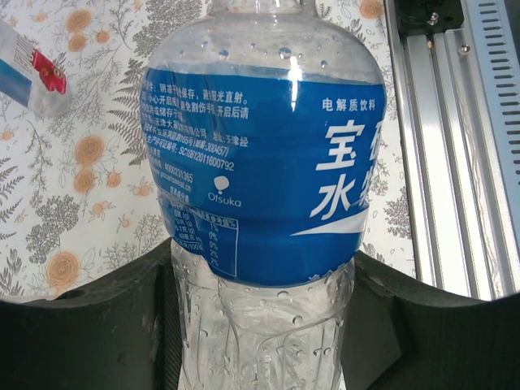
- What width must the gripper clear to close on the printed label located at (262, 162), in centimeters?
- 5.1cm
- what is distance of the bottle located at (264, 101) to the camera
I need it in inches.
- 2.2in
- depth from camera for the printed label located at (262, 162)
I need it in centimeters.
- 5.9cm
